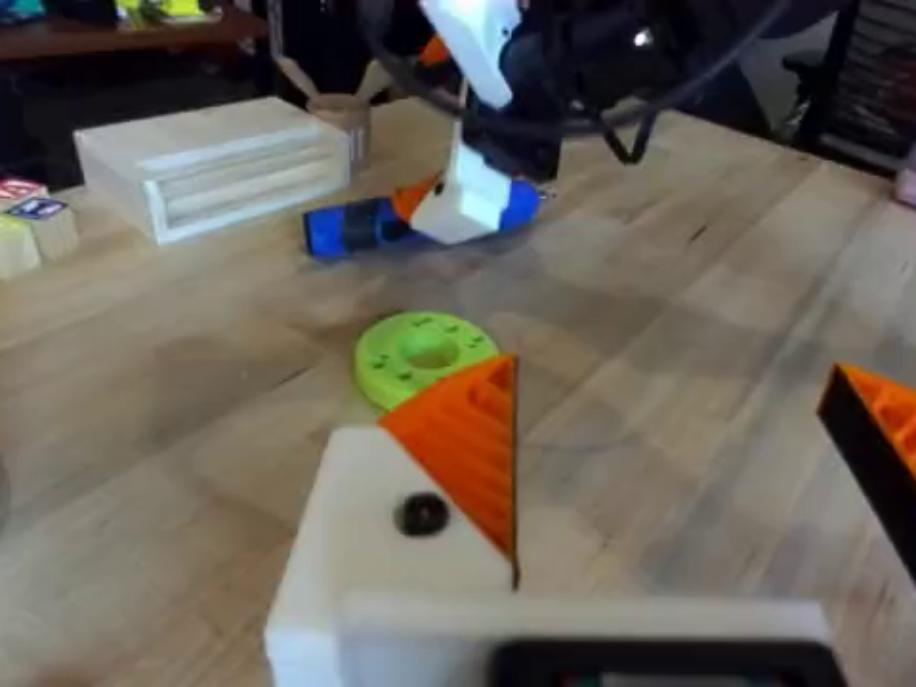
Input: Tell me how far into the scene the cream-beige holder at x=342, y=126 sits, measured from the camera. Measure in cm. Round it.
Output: 66 cm from the camera.
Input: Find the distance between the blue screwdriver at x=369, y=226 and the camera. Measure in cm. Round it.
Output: The blue screwdriver at x=369, y=226 sits about 54 cm away.
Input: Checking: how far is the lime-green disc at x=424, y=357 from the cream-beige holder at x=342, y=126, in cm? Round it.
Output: It's about 32 cm.
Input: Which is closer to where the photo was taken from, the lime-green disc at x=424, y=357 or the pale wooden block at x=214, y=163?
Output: The lime-green disc is closest.
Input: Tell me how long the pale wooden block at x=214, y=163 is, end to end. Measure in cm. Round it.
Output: I make the pale wooden block at x=214, y=163 about 24 cm.
